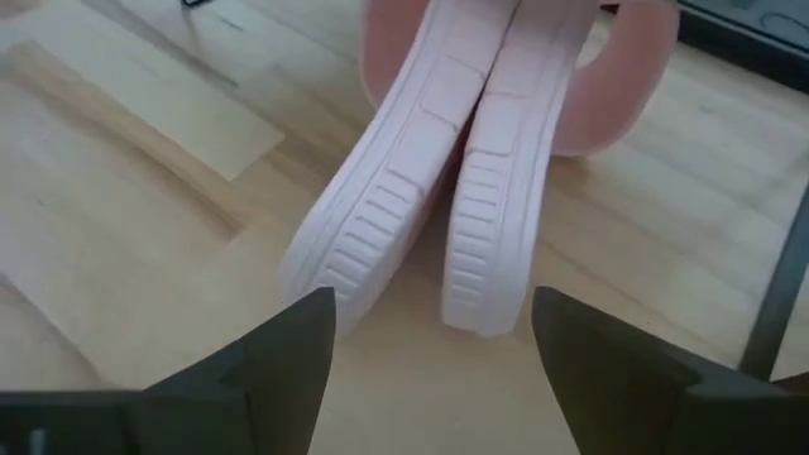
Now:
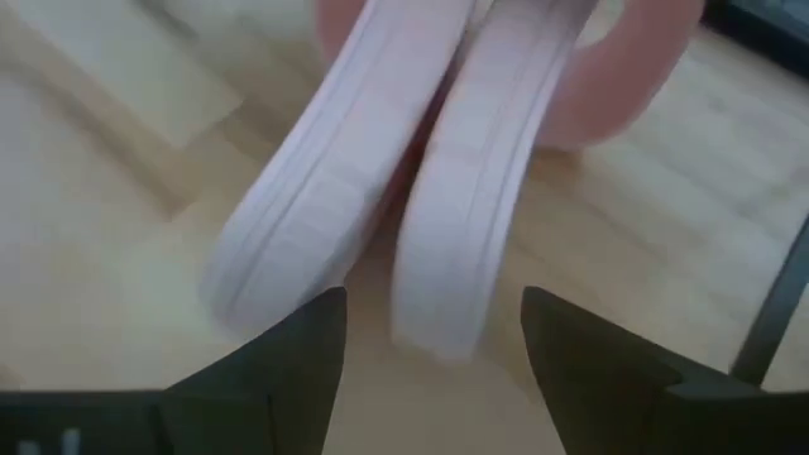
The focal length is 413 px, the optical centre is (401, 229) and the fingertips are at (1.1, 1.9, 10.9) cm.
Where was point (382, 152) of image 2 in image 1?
[429, 158]
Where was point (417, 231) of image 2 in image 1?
[462, 226]
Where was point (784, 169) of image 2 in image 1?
[777, 164]
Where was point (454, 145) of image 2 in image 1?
[487, 151]
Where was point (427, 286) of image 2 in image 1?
[472, 274]
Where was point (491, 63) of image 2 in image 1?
[510, 82]
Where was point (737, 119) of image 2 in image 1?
[727, 122]
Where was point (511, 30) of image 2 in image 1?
[523, 57]
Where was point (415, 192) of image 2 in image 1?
[458, 192]
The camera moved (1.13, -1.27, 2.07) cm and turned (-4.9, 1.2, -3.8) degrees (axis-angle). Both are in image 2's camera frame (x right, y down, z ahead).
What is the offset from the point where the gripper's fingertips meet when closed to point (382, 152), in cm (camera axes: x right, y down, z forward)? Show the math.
Match in image 1: (429, 158)
Lens distortion: small
Without the rotation = (429, 158) rotated by (4.9, -1.2, 3.8) degrees = (427, 123)
Parallax in x = 427 - 382 = 45 px
Pixels from centre = 427 - 401 = 26 px
Depth = (focal length * move right - pixels from centre * move ahead) / parallax = (413 * 1.13 - 26 * 2.07) / 45 = (466.69 - 53.82) / 45 = 412.87 / 45 = 9.2 cm
Right of the camera = (x - centre x) * depth / focal length = (382 - 401) * 9.2 / 413 = -0.4 cm
Down from the camera = (y - centre y) * depth / focal length = (152 - 229) * 9.2 / 413 = -1.7 cm
From the fingertips = (right, down, depth) - fingertips = (-0.4, -1.7, 9.2) - (1.1, 1.9, 10.9) = (-1.5, -3.6, -1.7) cm
Between the fingers? no
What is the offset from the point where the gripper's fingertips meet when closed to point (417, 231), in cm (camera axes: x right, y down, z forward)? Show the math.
Match in image 1: (462, 226)
Lens distortion: small
Without the rotation = (462, 226) rotated by (4.9, -1.2, 3.8) degrees = (455, 194)
Parallax in x = 455 - 417 = 38 px
Pixels from centre = 455 - 401 = 54 px
Depth = (focal length * move right - pixels from centre * move ahead) / parallax = (413 * 1.13 - 54 * 2.07) / 38 = (466.69 - 111.78) / 38 = 354.91 / 38 = 9.3 cm
Right of the camera = (x - centre x) * depth / focal length = (417 - 401) * 9.3 / 413 = 0.4 cm
Down from the camera = (y - centre y) * depth / focal length = (231 - 229) * 9.3 / 413 = 0.0 cm
From the fingertips = (right, down, depth) - fingertips = (0.4, 0.0, 9.3) - (1.1, 1.9, 10.9) = (-0.7, -1.9, -1.6) cm
Between the fingers? no
